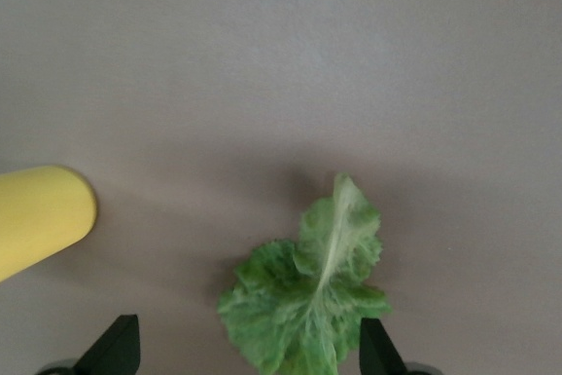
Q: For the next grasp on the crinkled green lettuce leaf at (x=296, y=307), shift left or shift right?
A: Right
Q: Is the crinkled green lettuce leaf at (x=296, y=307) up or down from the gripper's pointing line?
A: Down
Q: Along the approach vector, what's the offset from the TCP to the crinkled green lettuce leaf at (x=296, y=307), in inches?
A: About 4.2in
